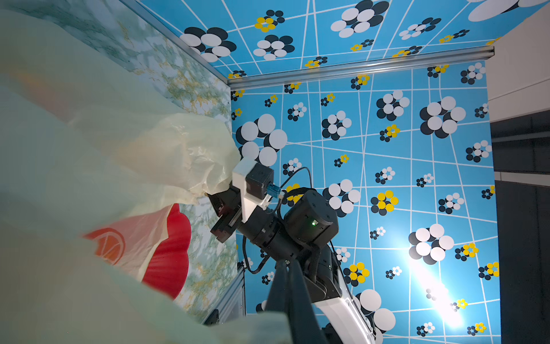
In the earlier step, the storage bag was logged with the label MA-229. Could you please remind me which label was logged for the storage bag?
MA-229
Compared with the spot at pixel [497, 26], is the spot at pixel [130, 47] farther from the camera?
no
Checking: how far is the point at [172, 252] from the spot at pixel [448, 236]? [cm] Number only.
86.6
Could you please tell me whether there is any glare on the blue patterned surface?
Yes, a bright patch of glare
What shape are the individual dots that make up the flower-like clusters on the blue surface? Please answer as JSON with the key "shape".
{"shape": "round"}
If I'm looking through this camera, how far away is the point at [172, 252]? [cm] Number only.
41.2
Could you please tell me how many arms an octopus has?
Eight arms
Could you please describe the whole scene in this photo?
The photo, which appears to be turned on its side, shows a black and white robotic arm with a gripper near some pale, translucent material that fills much of the left side. Part of a bright red object with a curved edge can be seen beside it. Behind them are blue surfaces decorated with white, black and yellow flower-like clusters of dots, along with a green and white marbled surface.
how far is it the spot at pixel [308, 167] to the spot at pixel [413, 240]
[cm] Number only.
45.4
